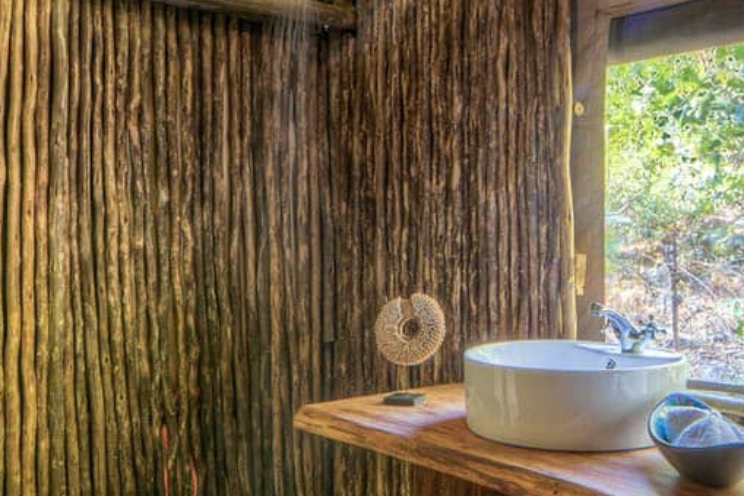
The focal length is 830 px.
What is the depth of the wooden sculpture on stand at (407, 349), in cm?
263.7
